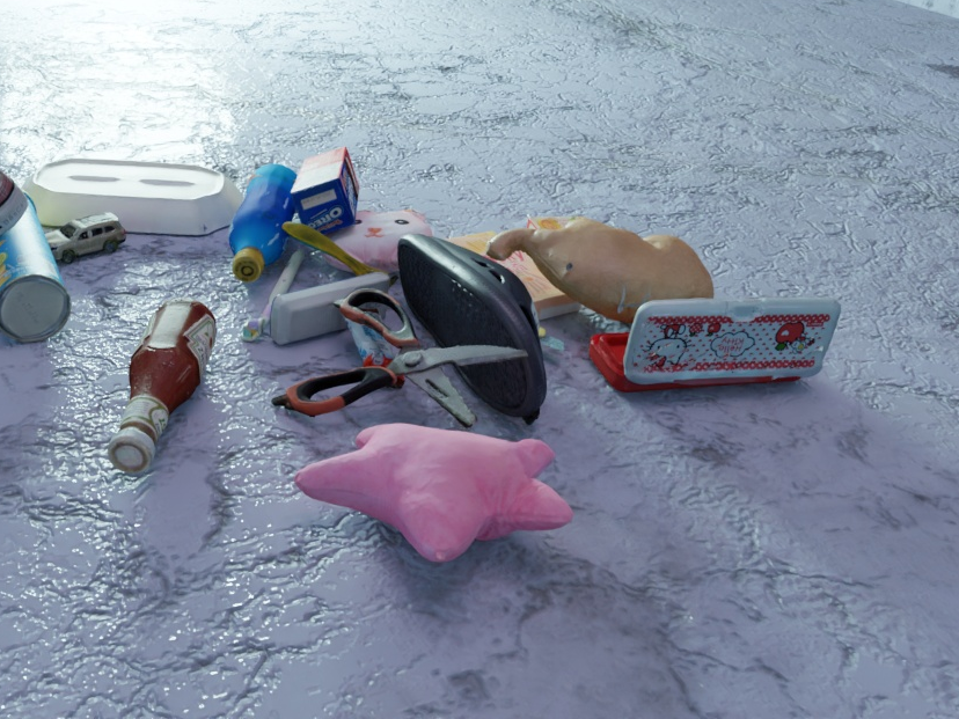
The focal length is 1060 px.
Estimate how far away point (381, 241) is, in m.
1.13
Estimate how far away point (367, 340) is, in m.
0.95
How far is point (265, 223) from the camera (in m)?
1.11
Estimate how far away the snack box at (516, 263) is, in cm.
112.2
